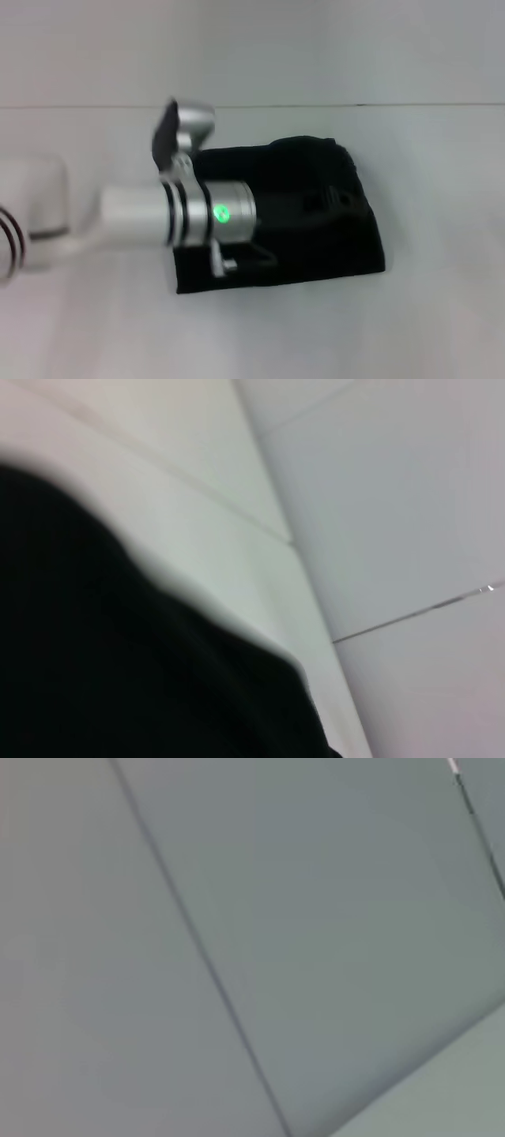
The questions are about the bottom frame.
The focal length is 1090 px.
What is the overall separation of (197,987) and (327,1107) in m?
0.20

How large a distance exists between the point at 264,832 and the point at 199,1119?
0.987 feet

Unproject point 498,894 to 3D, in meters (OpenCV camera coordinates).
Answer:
(0.300, -0.065, 1.312)

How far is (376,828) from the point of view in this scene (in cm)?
122.2

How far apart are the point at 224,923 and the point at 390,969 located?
21.7 centimetres

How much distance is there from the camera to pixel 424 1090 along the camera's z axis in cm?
111.4

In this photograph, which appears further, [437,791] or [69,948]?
[437,791]

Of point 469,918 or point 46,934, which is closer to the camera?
point 46,934

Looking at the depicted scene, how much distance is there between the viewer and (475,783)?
1281 mm

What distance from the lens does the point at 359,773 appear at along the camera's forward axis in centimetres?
121.3

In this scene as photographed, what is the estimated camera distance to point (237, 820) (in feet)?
3.70

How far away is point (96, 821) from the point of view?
1050 mm

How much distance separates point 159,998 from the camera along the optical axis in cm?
107.3

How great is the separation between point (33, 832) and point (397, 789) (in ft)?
1.41

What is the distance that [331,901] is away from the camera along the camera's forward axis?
118.4 cm

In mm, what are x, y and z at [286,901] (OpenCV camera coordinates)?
(35, -49, 1153)

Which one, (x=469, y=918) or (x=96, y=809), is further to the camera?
(x=469, y=918)

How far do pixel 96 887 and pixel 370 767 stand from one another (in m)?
0.36

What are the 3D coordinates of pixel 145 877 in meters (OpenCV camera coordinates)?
(-0.102, -0.067, 1.072)

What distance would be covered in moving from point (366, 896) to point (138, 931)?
0.914 feet

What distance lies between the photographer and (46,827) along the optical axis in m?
1.02
